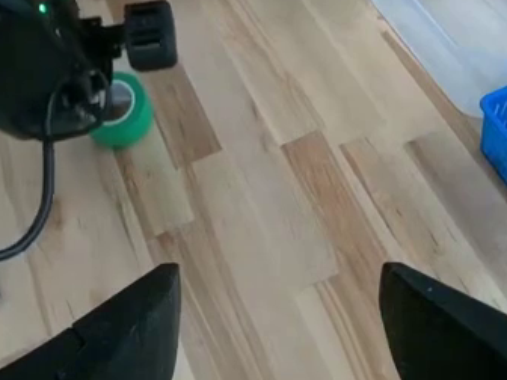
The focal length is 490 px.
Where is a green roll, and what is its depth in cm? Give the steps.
Pixel: (127, 127)
Edge pixels: (114, 146), (139, 81)
Span in pixels = √((139 - 114)² + (146 - 81)²) = 70 px
Real span ≈ 6.0 cm
Distance from the camera = focal length × real span / span in pixels = 490 × 6.0 / 70 = 42.0 cm
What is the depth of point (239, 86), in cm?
44.9
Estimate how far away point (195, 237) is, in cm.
39.2
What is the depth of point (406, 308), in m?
0.091
